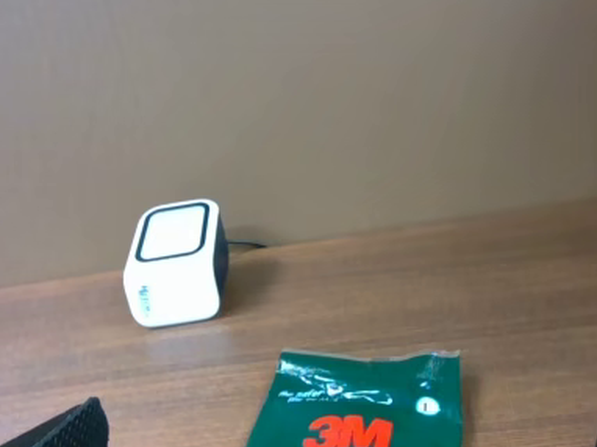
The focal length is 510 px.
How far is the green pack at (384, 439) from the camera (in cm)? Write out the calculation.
Actual size ≈ 13.4 cm
Endpoints: (249, 439), (460, 439)
Size in pixels = 460 − 249 = 211 px
Distance from the camera = focal length × actual size ÷ size in pixels = 510 × 13.4 ÷ 211 = 32.4 cm
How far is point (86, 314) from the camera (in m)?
0.551
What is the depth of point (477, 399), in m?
0.355
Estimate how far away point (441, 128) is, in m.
0.586
